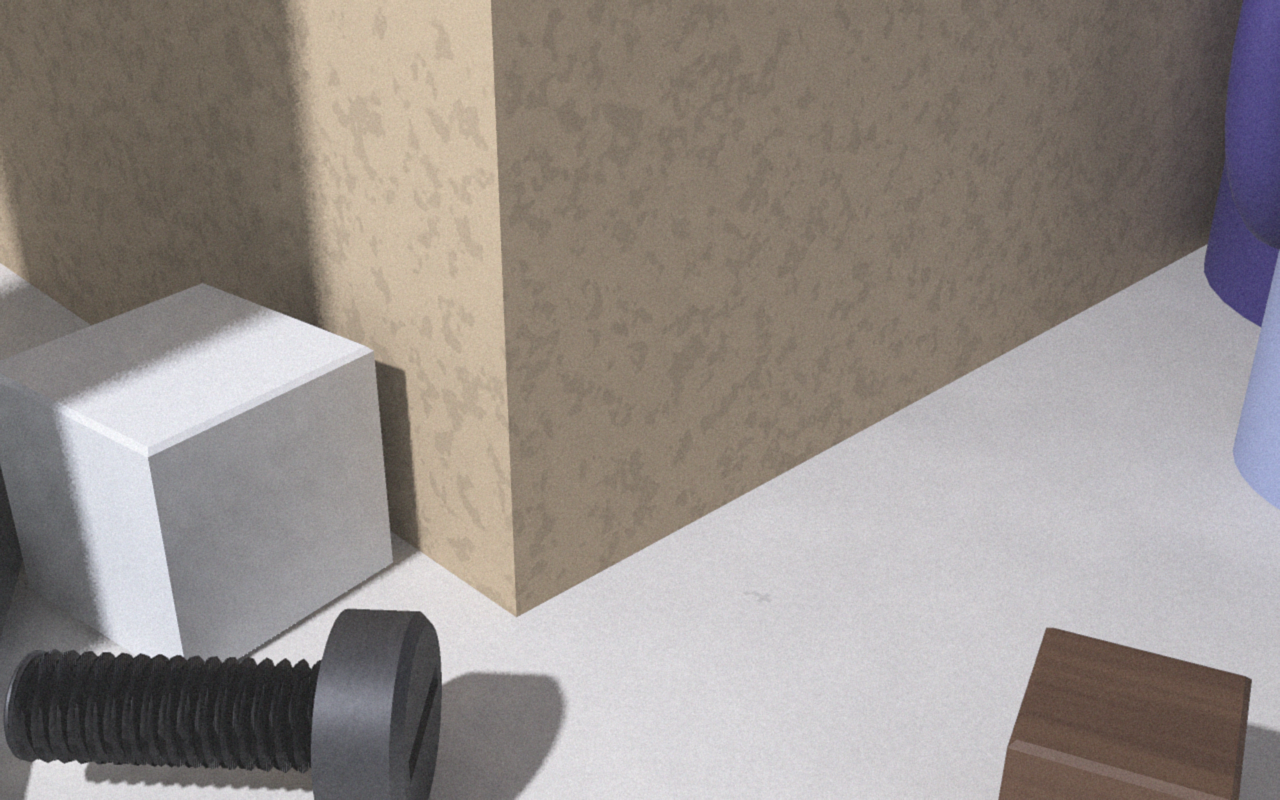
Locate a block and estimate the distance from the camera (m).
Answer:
[195, 472], 0.161 m

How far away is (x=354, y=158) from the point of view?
177mm

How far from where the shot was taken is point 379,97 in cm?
16.8

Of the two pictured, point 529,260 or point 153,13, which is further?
point 153,13

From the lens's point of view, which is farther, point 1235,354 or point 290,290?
point 1235,354

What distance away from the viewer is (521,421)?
173 mm

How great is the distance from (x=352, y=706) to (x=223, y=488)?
39mm

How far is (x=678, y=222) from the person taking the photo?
0.180 m

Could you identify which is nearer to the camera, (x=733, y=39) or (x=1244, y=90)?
(x=733, y=39)

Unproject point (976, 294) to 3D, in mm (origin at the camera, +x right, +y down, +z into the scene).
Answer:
(57, -18, 240)

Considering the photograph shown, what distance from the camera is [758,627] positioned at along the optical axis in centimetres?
18.3

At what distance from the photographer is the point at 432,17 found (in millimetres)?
156

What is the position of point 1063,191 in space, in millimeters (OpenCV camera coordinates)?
(74, -36, 249)

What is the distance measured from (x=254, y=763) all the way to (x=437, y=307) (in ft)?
0.188

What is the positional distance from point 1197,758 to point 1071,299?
14.6 cm

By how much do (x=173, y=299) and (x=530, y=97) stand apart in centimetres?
6.4

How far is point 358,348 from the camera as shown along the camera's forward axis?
178 mm

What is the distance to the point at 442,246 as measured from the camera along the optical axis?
169mm
